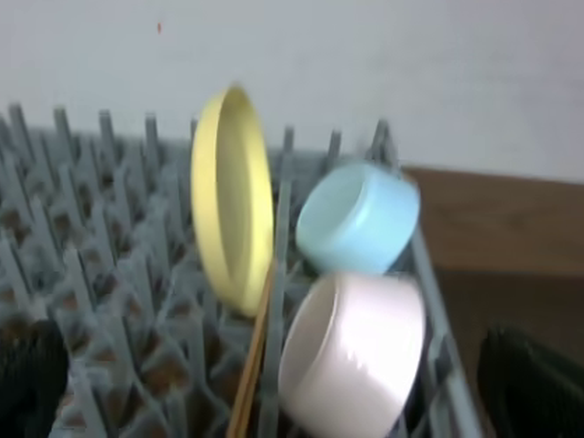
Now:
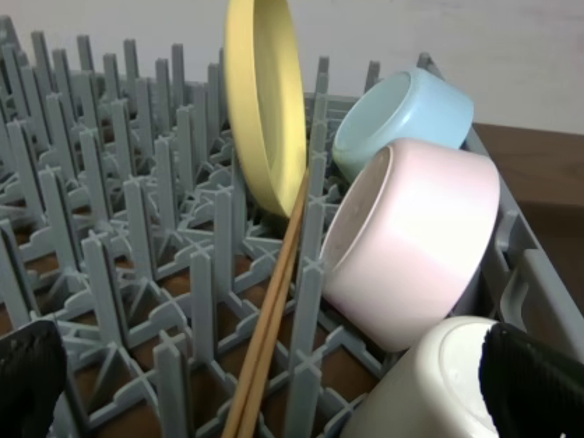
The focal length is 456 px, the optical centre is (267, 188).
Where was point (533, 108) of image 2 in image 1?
[484, 158]
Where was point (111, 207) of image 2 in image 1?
[94, 296]
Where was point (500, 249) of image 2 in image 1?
[432, 362]
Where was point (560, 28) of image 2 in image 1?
[507, 90]
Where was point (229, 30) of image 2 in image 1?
[195, 179]
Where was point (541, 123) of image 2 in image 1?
[492, 171]
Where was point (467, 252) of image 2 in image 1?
[395, 395]
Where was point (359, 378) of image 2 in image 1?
out of view
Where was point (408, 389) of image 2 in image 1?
out of view
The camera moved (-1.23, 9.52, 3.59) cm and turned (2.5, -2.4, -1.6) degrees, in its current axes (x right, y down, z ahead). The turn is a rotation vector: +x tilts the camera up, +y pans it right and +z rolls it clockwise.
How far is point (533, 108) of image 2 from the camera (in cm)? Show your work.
Same point in image 1: (484, 158)
Lens distortion: small
With the camera's turn undone = (484, 158) rotated by (-2.5, 2.4, 1.6) degrees = (508, 184)
Shift in y = 184 − 108 = 76 px
Pixels from centre = 184 − 188 = -4 px
Depth = (focal length × move down − pixels from centre × move ahead) / shift = (456 × 9.52 − (-4) × 3.59) / 76 = (4341.12 − (-14.36)) / 76 = 4355.48 / 76 = 57.3 cm
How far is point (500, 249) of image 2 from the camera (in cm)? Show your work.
Same point in image 1: (432, 362)
Lens distortion: small
With the camera's turn undone = (432, 362) rotated by (-2.5, 2.4, 1.6) degrees = (452, 393)
Shift in y = 393 − 249 = 144 px
Pixels from centre = 393 − 188 = 205 px
Depth = (focal length × move down − pixels from centre × move ahead) / shift = (456 × 9.52 − 205 × 3.59) / 144 = (4341.12 − 735.95) / 144 = 3605.17 / 144 = 25.0 cm
